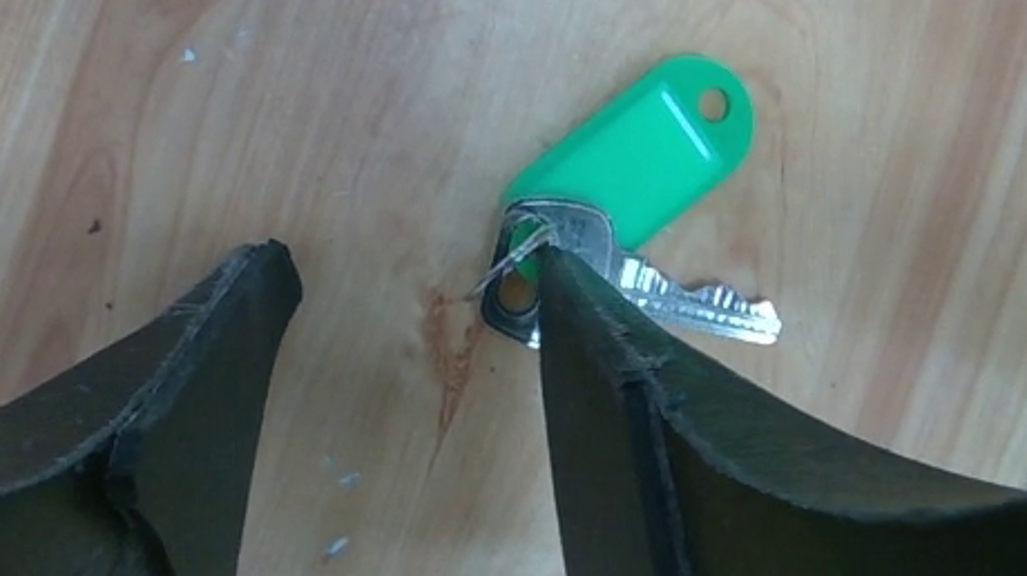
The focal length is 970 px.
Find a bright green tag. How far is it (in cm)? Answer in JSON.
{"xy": [661, 146], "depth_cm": 15.8}
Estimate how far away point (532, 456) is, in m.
0.159
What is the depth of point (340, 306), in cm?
15.6
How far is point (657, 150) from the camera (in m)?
0.158
